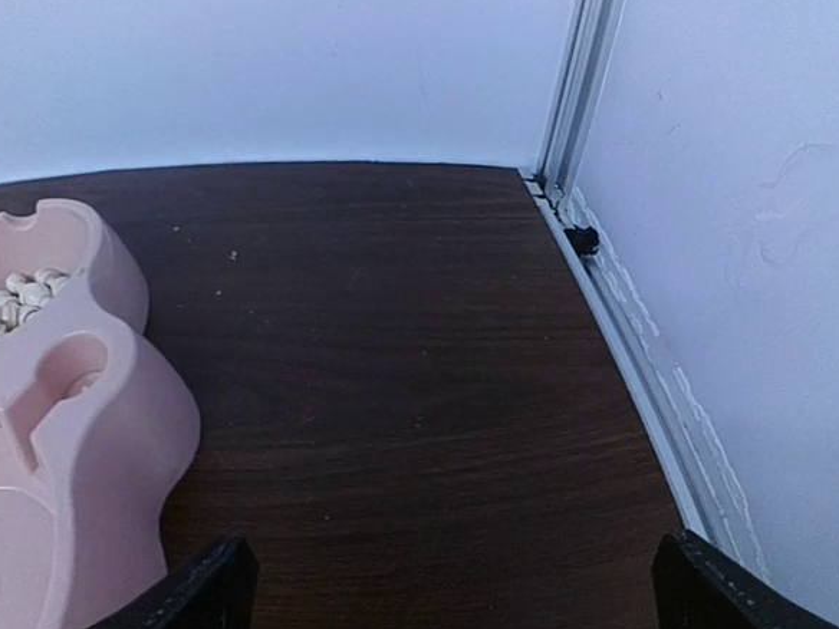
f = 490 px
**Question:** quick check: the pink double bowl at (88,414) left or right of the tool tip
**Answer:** left

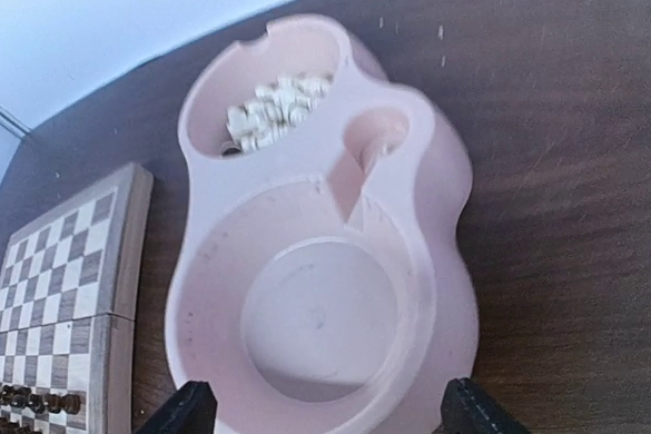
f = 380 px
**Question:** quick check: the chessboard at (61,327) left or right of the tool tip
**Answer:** left

